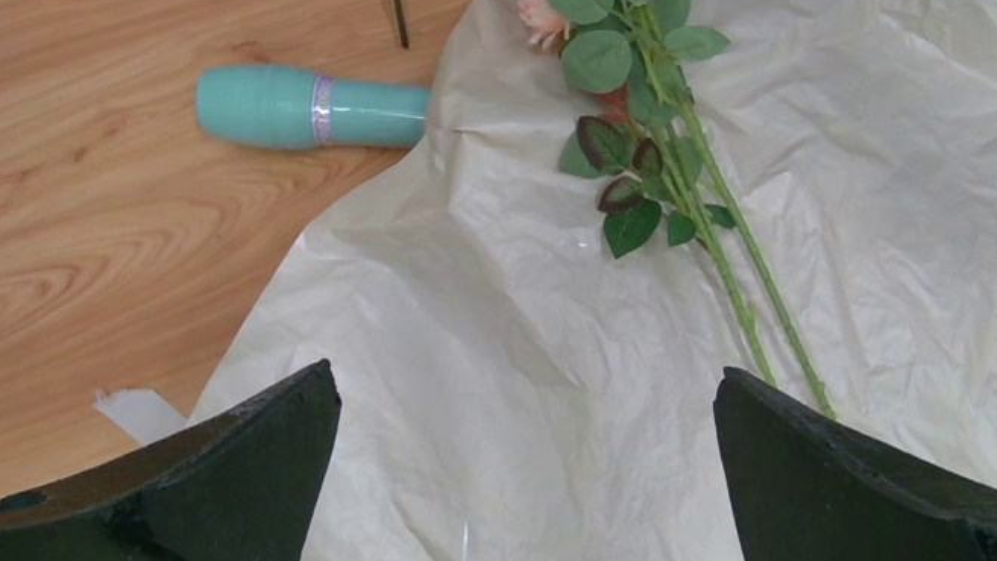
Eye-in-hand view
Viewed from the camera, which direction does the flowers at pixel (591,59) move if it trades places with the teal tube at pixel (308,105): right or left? left
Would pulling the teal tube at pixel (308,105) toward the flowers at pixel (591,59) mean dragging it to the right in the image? yes
